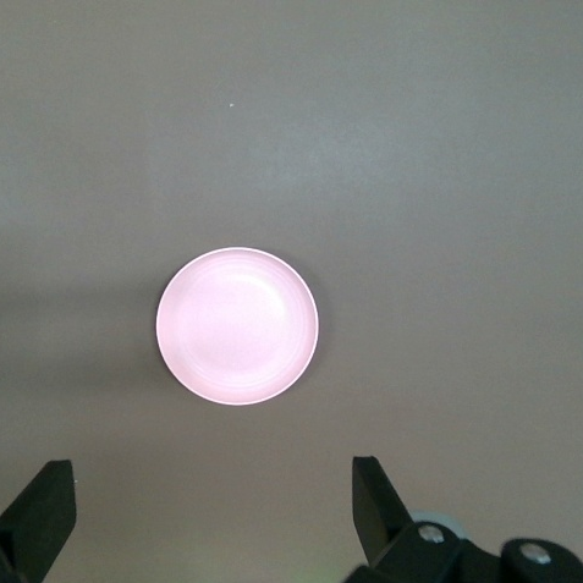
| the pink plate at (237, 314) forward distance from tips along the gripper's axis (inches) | 17 |
